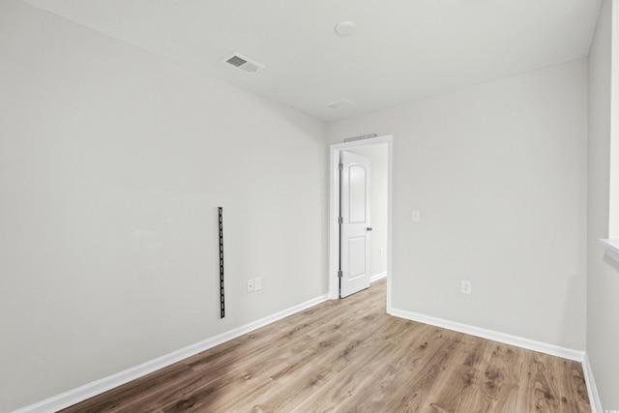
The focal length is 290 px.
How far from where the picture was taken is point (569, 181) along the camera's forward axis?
2.29 m

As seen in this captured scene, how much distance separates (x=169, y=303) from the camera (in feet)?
7.45

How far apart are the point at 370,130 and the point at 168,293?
8.93 ft

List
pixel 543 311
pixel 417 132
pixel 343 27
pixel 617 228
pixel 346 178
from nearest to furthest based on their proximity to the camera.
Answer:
pixel 617 228, pixel 343 27, pixel 543 311, pixel 417 132, pixel 346 178

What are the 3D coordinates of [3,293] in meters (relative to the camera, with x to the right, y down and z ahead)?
(-1.69, 0.48, 1.58)

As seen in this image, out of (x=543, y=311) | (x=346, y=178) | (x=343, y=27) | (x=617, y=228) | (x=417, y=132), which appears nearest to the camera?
(x=617, y=228)

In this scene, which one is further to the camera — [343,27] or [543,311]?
[543,311]

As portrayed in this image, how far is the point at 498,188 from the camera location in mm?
2592

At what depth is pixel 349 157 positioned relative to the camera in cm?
394

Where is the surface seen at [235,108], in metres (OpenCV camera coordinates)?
(-0.71, -0.94, 2.75)

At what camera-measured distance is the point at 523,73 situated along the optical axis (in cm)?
246

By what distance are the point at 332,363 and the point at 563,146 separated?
2527mm

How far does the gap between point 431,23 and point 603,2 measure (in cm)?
89

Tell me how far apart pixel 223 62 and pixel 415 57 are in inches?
59.8

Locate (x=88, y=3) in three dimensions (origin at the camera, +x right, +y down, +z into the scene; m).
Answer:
(-1.28, -1.18, 1.67)

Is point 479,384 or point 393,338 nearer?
point 479,384

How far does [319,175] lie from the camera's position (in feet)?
12.3

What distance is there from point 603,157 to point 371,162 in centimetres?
312

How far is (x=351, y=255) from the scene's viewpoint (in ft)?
13.2

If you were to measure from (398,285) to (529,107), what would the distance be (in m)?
2.09

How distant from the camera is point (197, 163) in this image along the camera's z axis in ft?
8.07

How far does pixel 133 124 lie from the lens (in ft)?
6.86

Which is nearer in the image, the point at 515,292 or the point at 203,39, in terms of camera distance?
the point at 203,39
